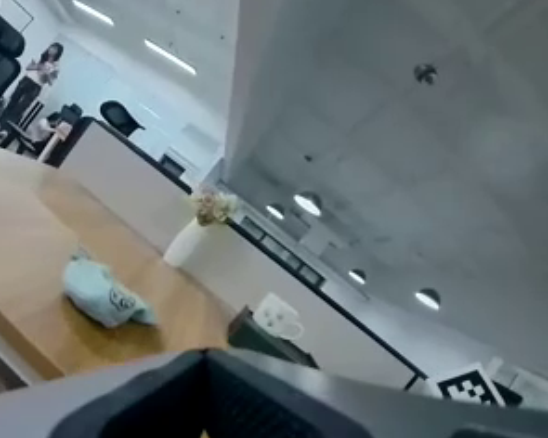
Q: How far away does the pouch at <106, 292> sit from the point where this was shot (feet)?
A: Depth: 1.0 ft.
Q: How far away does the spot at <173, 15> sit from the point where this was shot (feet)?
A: Depth: 12.7 ft.
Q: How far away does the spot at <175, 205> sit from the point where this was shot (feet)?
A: Depth: 3.2 ft.
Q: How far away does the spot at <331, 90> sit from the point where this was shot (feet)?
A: Depth: 12.5 ft.
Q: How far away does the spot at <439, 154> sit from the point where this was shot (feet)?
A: Depth: 11.9 ft.
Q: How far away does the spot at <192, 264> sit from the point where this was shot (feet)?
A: Depth: 3.2 ft.
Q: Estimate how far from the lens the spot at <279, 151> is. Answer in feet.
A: Its depth is about 20.0 ft.
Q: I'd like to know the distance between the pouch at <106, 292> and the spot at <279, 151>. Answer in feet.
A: Around 19.8 ft.
